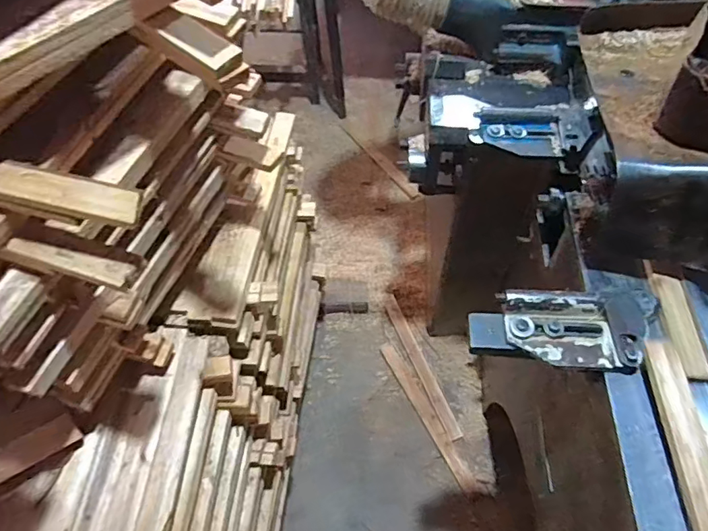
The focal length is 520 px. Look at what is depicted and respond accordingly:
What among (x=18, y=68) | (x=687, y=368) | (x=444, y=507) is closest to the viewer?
(x=18, y=68)

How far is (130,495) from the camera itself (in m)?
0.713

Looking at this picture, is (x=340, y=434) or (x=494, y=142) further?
(x=340, y=434)

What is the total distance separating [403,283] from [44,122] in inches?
47.79

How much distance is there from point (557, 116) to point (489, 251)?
0.323 m

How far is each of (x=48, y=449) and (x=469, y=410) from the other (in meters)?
1.023

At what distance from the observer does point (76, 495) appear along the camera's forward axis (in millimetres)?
713

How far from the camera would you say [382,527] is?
1301 millimetres

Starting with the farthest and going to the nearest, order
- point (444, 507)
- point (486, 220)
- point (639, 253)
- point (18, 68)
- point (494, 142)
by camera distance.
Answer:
point (444, 507), point (486, 220), point (494, 142), point (639, 253), point (18, 68)

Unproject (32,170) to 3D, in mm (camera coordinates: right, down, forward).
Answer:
(-308, -91, 518)

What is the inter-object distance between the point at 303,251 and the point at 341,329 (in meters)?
0.409

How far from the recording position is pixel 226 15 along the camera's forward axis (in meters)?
0.653

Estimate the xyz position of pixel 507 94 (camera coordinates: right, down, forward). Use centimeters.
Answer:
(31.7, -35.1, 104.7)

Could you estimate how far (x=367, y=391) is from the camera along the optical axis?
4.860 ft

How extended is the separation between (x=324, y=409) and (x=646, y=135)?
109.0 cm

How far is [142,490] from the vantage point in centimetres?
71.4

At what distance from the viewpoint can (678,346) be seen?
2.225ft

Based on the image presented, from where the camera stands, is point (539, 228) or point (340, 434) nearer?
point (539, 228)

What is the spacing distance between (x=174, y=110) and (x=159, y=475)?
1.625ft

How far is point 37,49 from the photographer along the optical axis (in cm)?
48.5

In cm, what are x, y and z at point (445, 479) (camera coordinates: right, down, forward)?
(24.4, 56.6, 133.6)

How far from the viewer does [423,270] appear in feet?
5.475

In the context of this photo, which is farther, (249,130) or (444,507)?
(444,507)
